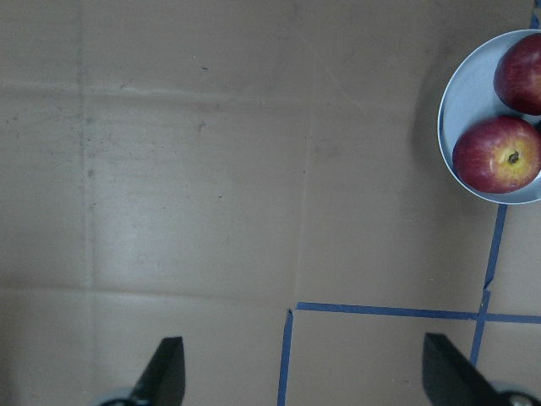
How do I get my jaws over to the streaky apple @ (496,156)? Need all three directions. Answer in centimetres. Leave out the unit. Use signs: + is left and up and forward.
-20.2, +8.1, +22.8
